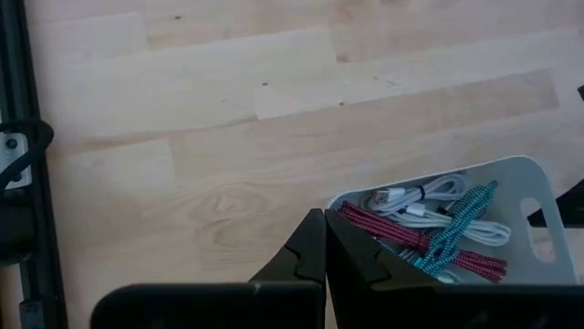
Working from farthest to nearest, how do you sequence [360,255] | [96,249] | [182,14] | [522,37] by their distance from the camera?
[522,37] → [182,14] → [96,249] → [360,255]

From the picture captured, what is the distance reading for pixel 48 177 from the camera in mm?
293

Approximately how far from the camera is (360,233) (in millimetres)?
84

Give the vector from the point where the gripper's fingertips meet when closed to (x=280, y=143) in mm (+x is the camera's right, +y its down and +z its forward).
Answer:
(-25, -44, 206)

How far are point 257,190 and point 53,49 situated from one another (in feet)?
0.857

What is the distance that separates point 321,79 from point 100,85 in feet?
0.769

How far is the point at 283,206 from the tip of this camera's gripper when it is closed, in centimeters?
20.1

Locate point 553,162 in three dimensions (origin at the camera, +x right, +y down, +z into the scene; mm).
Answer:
(300, -6, 339)

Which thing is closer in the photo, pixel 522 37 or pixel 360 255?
pixel 360 255

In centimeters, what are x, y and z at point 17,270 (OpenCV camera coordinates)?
(-26.1, 9.7, 27.6)

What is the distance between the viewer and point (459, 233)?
0.942ft

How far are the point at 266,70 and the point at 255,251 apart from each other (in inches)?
7.58

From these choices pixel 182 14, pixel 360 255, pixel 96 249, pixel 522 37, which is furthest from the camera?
pixel 522 37

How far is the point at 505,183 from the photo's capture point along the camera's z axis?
29.7cm

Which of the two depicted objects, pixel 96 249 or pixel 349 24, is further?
pixel 349 24

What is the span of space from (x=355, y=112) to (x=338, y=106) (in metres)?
0.019

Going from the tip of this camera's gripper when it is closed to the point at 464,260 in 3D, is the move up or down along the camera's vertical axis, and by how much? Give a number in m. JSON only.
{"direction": "down", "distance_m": 0.072}

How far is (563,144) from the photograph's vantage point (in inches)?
13.46

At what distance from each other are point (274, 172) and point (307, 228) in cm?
22.5

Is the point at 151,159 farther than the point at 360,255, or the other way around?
the point at 151,159

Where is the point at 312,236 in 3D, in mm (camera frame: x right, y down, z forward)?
(5, 19, 82)

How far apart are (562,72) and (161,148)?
471 mm

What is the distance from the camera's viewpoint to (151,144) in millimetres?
305

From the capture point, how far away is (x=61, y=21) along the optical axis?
12.24 inches

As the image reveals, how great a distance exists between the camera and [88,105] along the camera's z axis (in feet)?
0.998

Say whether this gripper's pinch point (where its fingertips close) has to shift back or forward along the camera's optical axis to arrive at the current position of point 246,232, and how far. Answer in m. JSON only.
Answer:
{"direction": "forward", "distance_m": 0.193}

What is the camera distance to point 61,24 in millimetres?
311
